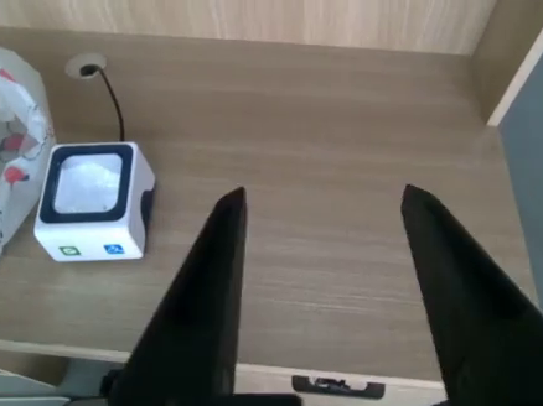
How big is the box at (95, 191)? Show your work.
Real size: about 12.1 cm
Opposite edges: (95, 144), (95, 260)
Size in pixels = 260 - 144 = 116 px
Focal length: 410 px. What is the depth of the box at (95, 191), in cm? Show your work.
Depth = focal length * real size / size in pixels = 410 * 12.1 / 116 = 42.8 cm
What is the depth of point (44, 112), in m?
0.431
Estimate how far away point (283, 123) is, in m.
0.528
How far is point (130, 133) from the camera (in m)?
0.521
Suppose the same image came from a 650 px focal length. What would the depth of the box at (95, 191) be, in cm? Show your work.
Depth = focal length * real size / size in pixels = 650 * 12.1 / 116 = 67.8 cm
